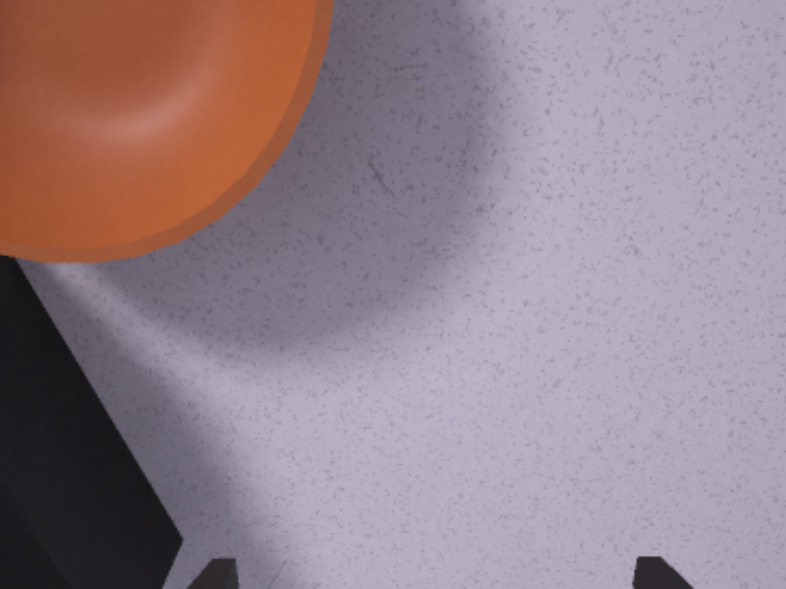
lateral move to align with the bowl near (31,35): Left by 8.4cm
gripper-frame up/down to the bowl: Up by 8.9cm
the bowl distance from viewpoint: 14.4cm
